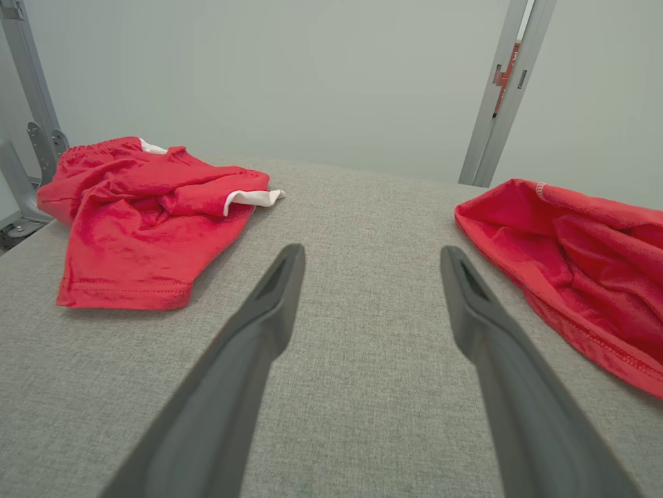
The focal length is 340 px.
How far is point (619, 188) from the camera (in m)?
0.761
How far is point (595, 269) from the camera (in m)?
0.256
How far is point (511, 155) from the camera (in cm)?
74.6
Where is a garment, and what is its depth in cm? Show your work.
Location: (646, 286)
Endpoints: (585, 355), (662, 212)
Size in the image = sqrt((662 - 585)^2 + (355 - 212)^2) = 162 px
Actual size: about 11.8 cm
Depth = focal length * actual size / size in the image = 340 * 11.8 / 162 = 24.8 cm
